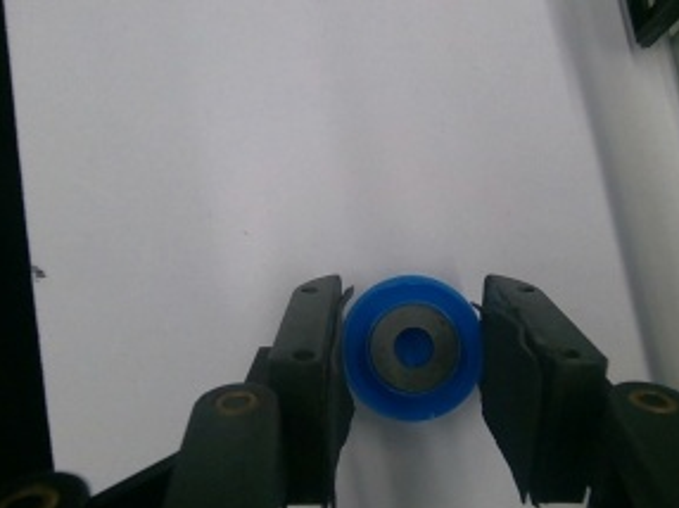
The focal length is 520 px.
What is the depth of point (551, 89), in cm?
12.0
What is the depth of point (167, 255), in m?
0.116
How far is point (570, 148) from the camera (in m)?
0.118
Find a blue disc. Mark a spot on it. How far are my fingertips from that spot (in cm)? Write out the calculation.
Where the fingertips would meet: at (407, 324), depth ≈ 11.2 cm
Blue disc: at (411, 326), depth ≈ 9.1 cm
Ahead = object depth - fingertip depth = 9.1 - 11.2 = -2.1 cm
Right of the fingertips ≈ -0.1 cm
Down from the fingertips ≈ -0.1 cm
Distance = √(ahead² + right² + down²) = √((-2.1)² + (-0.1)² + (-0.1)²) = 2.1 cm
